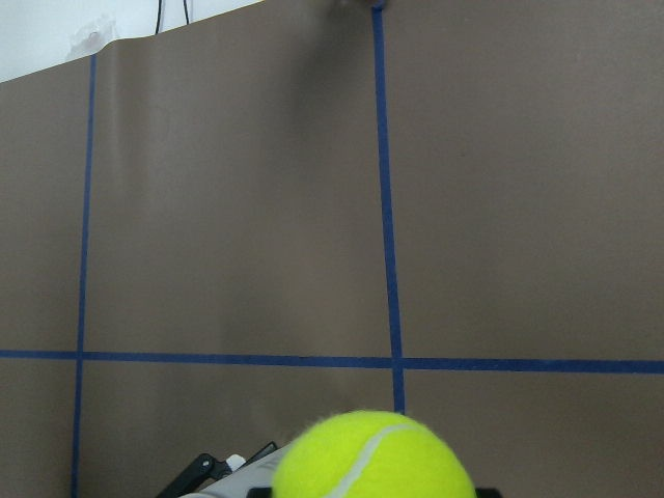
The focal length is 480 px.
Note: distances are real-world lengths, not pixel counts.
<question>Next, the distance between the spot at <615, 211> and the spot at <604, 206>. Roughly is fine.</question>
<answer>1 centimetre</answer>
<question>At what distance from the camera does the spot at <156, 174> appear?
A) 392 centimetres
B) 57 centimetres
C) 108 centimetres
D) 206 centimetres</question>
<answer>B)</answer>
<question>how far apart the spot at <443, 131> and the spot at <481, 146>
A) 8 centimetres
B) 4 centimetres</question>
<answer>B)</answer>
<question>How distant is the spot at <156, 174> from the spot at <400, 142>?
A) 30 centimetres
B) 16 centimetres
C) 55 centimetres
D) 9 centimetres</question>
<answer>A)</answer>
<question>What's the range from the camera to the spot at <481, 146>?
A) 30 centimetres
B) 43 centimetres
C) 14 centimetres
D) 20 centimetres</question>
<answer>B)</answer>
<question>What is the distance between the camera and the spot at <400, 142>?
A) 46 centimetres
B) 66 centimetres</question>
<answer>A)</answer>
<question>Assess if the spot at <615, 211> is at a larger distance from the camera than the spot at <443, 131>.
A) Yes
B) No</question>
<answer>B)</answer>
